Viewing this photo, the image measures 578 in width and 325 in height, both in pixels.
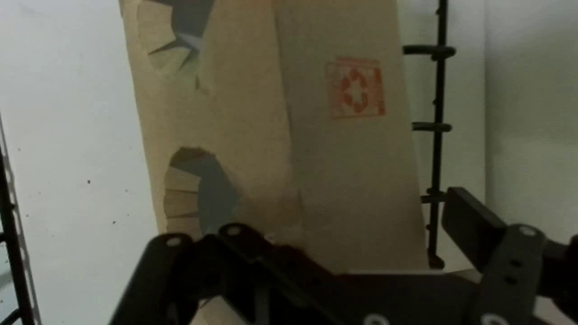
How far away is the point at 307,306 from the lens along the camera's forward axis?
78 mm

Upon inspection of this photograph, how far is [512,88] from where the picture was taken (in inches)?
11.26

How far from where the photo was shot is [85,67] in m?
0.23

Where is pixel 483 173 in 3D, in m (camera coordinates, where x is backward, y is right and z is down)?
(-0.314, 0.182, 0.008)

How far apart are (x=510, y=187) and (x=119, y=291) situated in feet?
1.12

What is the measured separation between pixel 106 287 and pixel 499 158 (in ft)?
1.15

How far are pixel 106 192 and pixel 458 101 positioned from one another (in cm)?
30.1

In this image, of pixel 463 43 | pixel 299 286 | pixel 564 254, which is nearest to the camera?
pixel 299 286

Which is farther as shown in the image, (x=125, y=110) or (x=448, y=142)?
(x=448, y=142)

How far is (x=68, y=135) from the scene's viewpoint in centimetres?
23.4

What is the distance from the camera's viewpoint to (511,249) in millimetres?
98

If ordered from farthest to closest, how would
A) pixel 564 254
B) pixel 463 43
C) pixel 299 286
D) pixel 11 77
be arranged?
pixel 463 43, pixel 11 77, pixel 564 254, pixel 299 286

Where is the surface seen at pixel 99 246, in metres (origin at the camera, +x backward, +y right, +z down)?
(-0.249, -0.144, 0.062)

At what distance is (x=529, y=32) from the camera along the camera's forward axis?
268 millimetres

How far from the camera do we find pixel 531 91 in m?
0.27

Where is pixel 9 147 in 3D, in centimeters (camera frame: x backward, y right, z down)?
(-22.6, -19.2, -1.1)

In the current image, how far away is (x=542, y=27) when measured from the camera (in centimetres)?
25.9

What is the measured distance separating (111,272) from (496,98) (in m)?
0.36

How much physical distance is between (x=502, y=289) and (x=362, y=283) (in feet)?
0.11

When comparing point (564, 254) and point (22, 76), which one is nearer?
point (564, 254)

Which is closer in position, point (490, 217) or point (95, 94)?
point (490, 217)

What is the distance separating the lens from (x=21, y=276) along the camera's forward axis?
0.781ft
